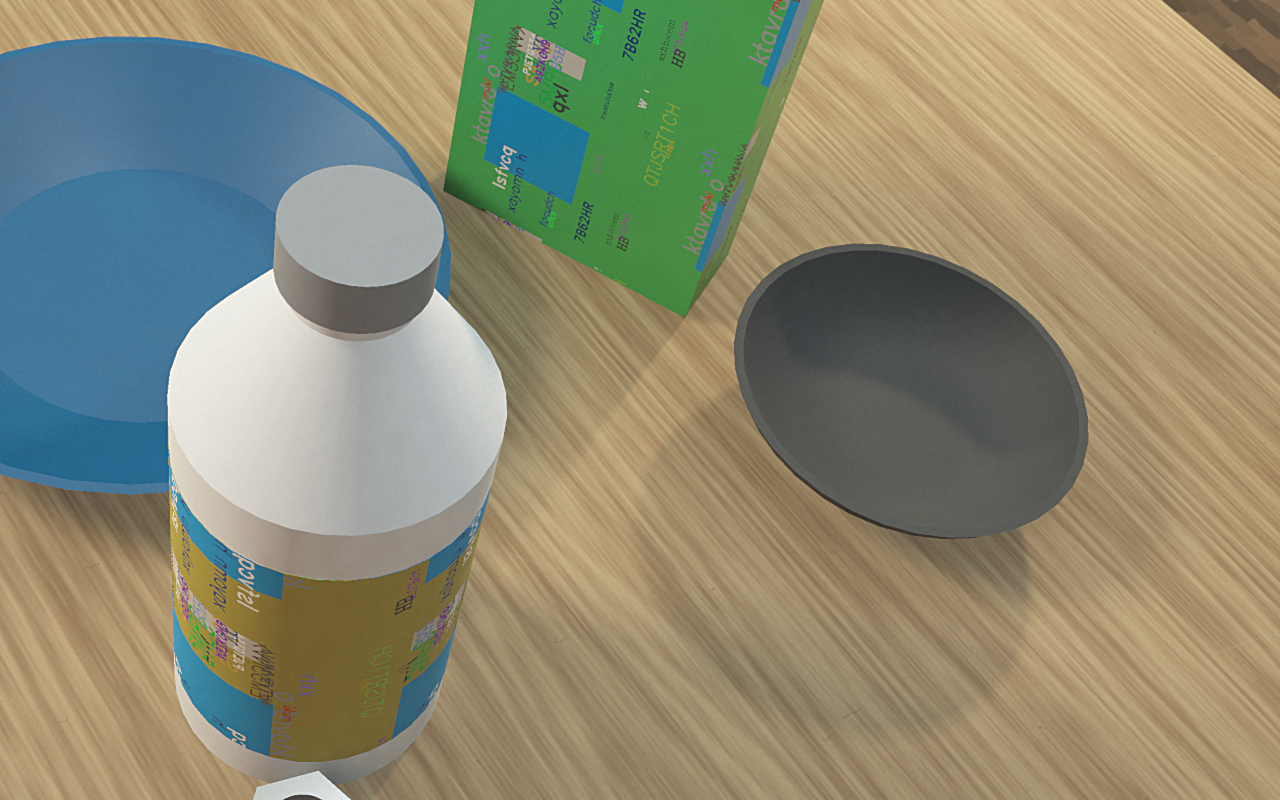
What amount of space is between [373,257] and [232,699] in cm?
13.4

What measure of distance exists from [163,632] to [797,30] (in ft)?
0.767

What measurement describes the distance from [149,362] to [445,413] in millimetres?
181

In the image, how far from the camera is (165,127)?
19.99 inches

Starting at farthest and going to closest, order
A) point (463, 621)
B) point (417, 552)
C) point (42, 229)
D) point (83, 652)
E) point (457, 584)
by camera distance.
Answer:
1. point (42, 229)
2. point (463, 621)
3. point (83, 652)
4. point (457, 584)
5. point (417, 552)

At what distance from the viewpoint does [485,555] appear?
448 millimetres

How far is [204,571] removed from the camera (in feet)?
1.094

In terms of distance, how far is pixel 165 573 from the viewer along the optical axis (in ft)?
1.389

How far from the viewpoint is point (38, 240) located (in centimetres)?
47.7

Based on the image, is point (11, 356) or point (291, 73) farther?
point (291, 73)

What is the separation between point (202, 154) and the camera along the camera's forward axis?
508 millimetres

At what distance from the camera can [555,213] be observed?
1.683ft

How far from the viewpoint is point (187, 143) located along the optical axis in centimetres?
50.8

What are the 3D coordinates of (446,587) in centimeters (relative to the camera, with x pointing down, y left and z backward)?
(4.1, 4.2, -34.8)

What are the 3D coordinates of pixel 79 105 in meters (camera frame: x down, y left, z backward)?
(-0.092, 0.175, -0.500)

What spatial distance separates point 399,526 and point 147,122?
25.1 centimetres

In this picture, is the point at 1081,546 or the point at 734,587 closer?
the point at 734,587
